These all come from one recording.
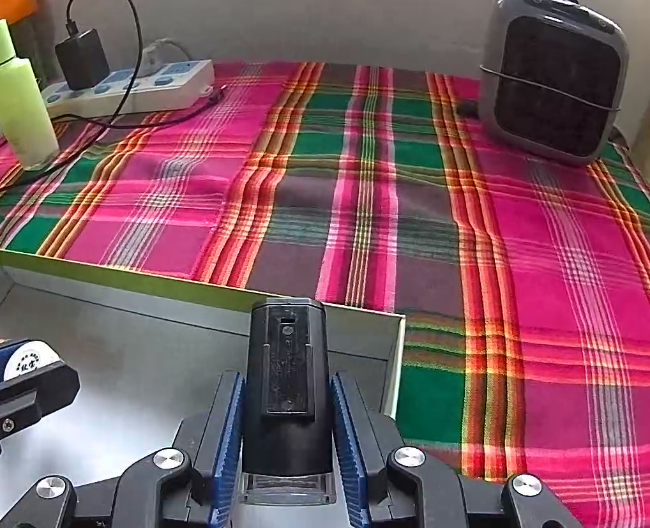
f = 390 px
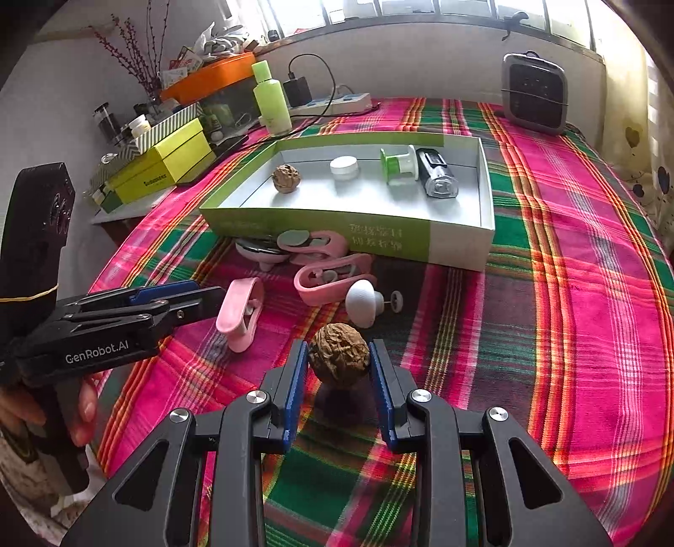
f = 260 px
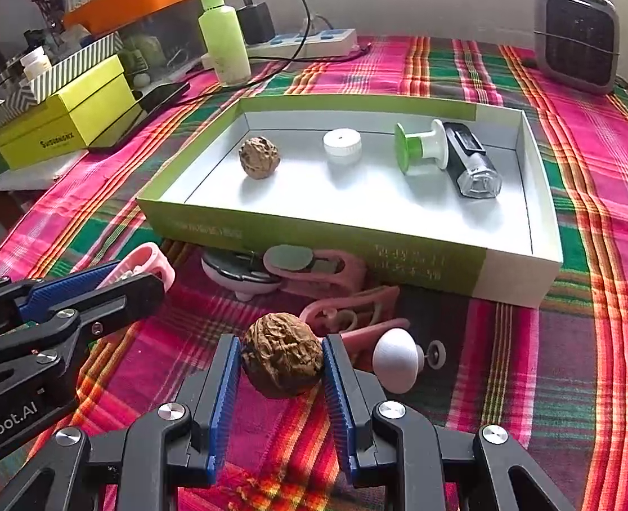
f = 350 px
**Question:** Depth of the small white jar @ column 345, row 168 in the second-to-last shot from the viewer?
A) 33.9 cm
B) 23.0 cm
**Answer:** B) 23.0 cm

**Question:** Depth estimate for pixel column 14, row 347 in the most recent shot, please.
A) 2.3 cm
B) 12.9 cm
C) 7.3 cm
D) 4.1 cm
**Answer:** C) 7.3 cm

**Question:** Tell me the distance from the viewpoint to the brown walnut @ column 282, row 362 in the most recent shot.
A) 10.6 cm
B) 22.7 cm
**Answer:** A) 10.6 cm

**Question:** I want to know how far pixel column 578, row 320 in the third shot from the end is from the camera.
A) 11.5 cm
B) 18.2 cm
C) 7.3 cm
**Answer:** B) 18.2 cm

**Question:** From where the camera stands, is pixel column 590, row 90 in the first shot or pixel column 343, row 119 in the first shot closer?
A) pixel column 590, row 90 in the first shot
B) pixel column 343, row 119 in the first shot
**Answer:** A) pixel column 590, row 90 in the first shot

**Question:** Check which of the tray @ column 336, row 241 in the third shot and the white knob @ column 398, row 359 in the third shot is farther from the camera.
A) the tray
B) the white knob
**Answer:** A) the tray

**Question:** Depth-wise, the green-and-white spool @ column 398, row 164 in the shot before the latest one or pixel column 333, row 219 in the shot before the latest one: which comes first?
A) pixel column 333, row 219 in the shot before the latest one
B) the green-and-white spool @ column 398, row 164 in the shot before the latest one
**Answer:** A) pixel column 333, row 219 in the shot before the latest one

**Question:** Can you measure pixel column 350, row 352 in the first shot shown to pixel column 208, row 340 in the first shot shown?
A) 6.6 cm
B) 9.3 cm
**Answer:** A) 6.6 cm

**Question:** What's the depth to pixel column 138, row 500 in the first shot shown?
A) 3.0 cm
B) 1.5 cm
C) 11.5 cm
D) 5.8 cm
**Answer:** D) 5.8 cm

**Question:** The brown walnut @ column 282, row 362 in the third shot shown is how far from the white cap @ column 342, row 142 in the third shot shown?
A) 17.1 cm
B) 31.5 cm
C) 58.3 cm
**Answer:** A) 17.1 cm

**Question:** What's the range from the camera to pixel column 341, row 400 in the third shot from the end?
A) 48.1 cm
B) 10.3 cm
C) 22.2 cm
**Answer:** B) 10.3 cm

